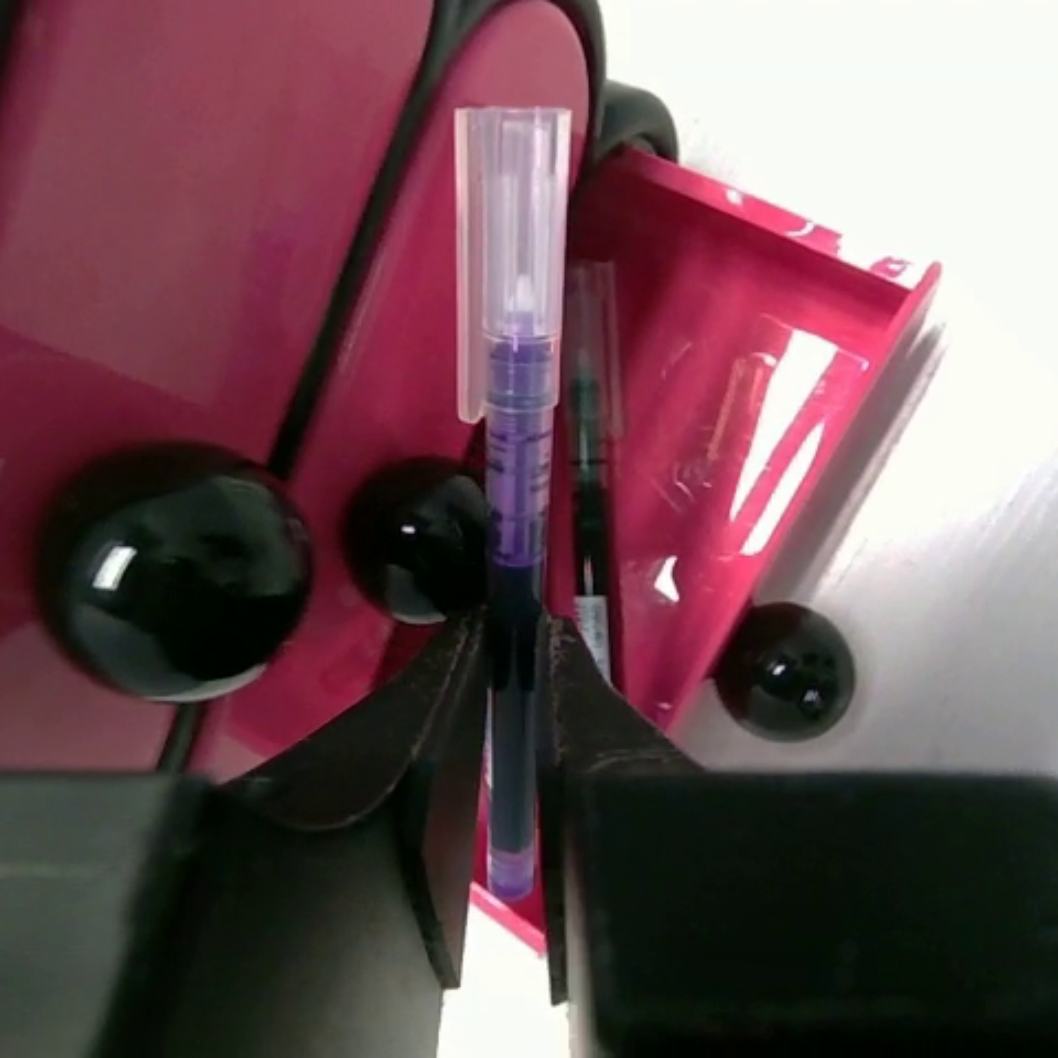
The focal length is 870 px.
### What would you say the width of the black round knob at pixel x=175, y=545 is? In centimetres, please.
2.9

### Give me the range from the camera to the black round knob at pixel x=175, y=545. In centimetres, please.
9.3

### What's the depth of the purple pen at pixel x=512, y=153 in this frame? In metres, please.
0.112

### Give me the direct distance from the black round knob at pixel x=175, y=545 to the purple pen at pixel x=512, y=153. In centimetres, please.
6.5

